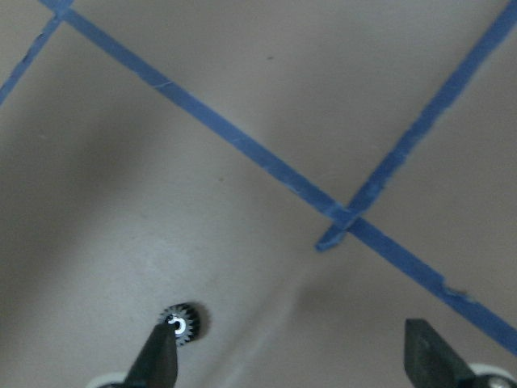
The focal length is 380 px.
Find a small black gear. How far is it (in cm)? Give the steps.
Position in the image: (182, 315)
Endpoints: (170, 306), (195, 338)
Span in the image = √((195 - 170)² + (338 - 306)²) = 41 px
Actual span ≈ 2.3 cm
Distance from the camera = focal length · actual span / span in the image = 380 · 2.3 / 41 = 21.3 cm
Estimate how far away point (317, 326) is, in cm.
19.4
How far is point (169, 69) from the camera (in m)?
0.233
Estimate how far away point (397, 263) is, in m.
0.188
